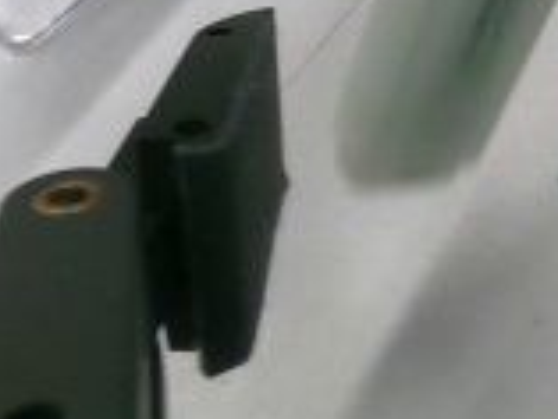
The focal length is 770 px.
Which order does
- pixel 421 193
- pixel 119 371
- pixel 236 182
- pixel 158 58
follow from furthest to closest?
1. pixel 158 58
2. pixel 421 193
3. pixel 236 182
4. pixel 119 371

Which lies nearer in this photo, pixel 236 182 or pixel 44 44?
pixel 236 182

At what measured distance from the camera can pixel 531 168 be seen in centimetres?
15.4

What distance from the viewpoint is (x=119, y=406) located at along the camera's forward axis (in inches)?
2.29

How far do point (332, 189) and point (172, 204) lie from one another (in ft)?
0.268

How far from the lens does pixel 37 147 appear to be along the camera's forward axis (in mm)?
188

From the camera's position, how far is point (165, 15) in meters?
0.198

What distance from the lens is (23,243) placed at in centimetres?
7.6

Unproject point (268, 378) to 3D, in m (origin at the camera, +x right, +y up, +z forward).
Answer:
(-0.002, -0.031, 0.148)

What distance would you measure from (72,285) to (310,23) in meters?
0.129

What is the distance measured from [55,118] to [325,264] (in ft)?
0.259

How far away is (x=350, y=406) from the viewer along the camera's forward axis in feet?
0.465

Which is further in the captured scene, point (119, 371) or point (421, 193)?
point (421, 193)

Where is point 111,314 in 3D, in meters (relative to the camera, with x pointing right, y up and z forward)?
(-0.013, -0.008, 0.067)

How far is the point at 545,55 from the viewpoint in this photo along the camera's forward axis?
0.166 meters

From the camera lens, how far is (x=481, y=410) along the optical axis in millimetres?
135

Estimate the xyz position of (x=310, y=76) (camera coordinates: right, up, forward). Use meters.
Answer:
(0.008, 0.031, 0.179)

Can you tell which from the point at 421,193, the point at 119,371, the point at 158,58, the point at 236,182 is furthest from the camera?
the point at 158,58

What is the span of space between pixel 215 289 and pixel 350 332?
6.4 cm

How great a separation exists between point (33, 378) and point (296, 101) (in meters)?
0.123

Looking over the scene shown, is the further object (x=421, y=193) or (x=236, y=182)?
(x=421, y=193)

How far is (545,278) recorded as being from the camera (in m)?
0.143
